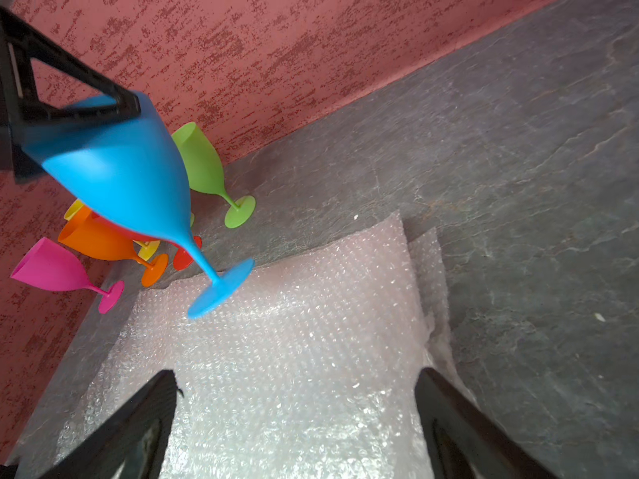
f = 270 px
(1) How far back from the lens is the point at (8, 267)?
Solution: 0.525 metres
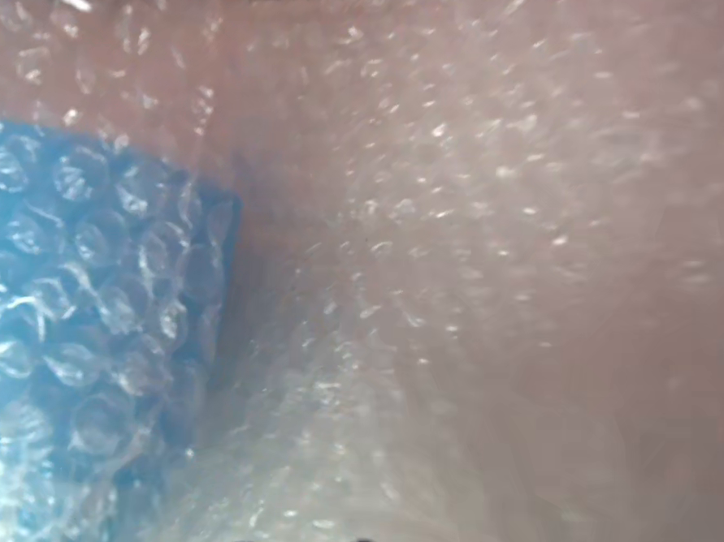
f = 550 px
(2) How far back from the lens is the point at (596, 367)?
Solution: 0.132 metres
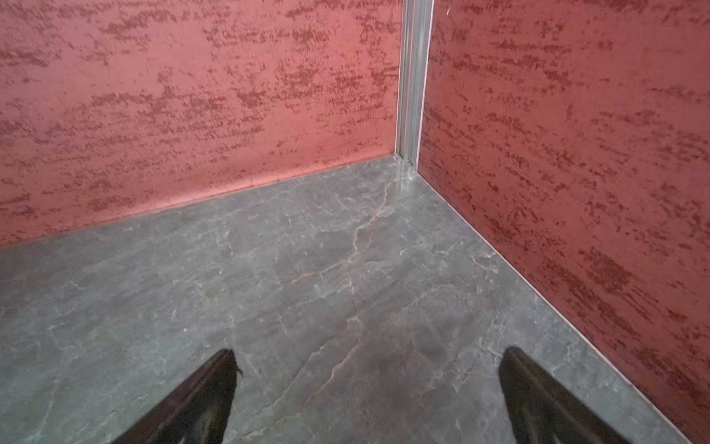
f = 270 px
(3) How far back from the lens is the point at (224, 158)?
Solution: 0.409 metres
